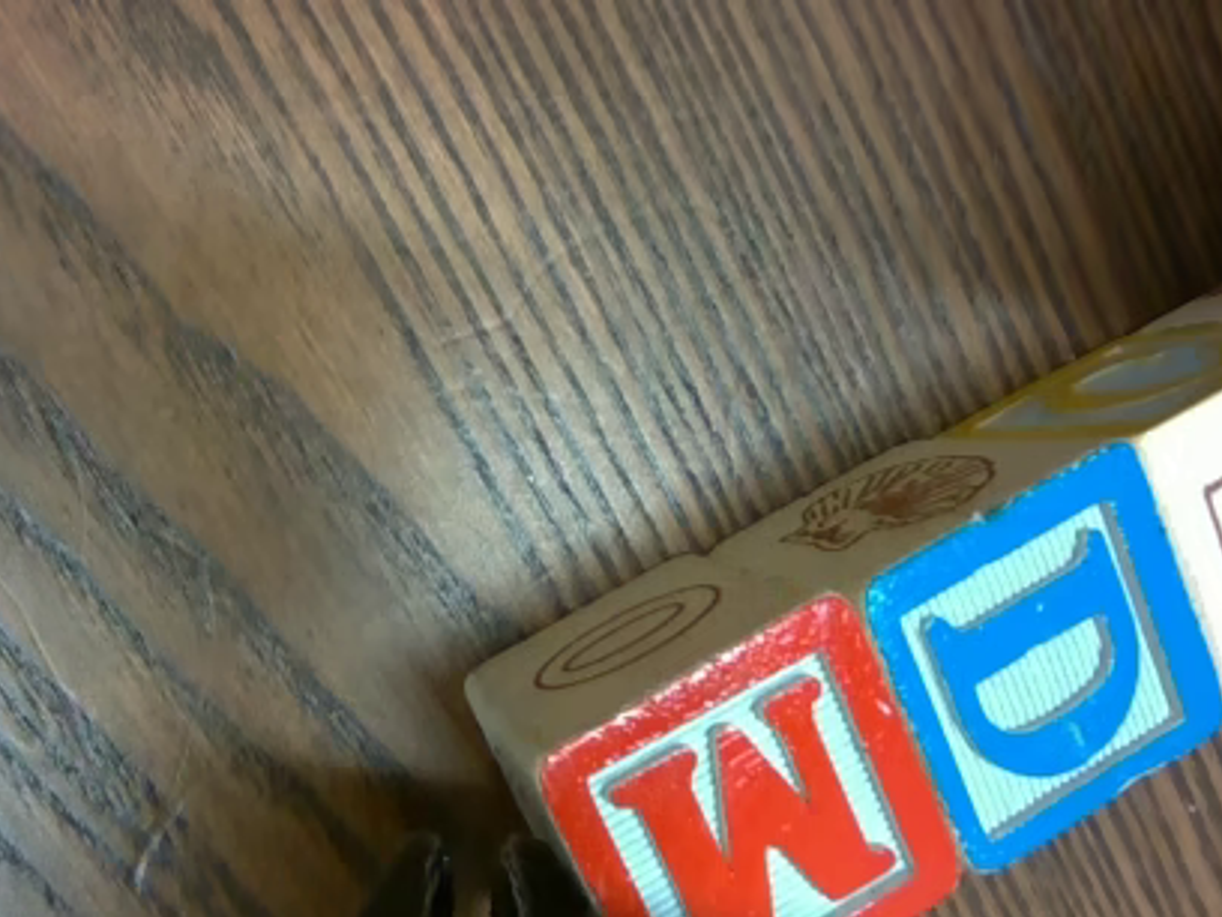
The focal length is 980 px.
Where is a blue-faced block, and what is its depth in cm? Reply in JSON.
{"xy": [1031, 615], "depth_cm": 8.4}
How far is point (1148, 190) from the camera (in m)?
0.115
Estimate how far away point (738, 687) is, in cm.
8.1
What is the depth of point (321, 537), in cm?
10.1
